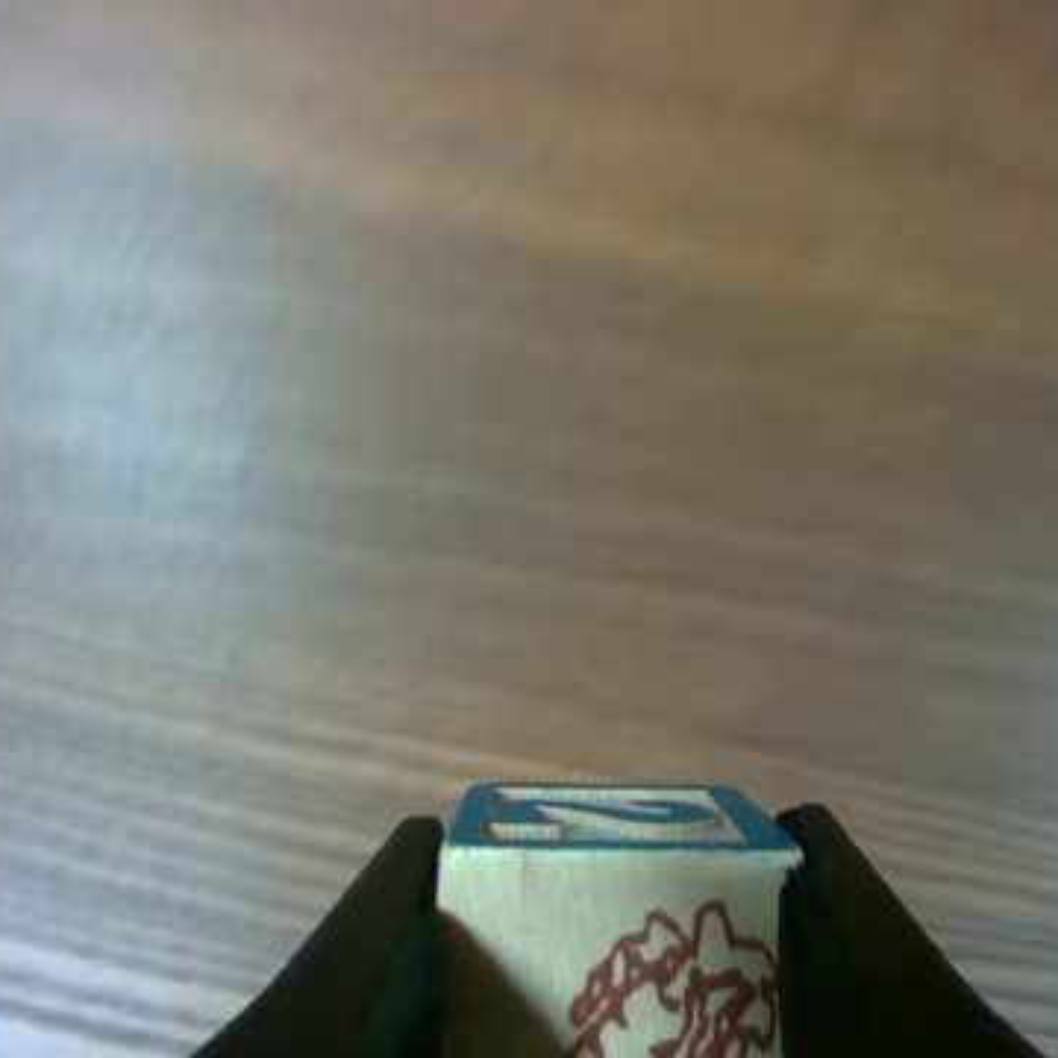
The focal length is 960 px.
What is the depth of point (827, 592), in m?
0.261
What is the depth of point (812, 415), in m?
0.263
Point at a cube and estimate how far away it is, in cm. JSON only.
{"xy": [609, 883], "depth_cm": 7.7}
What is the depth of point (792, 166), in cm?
26.6
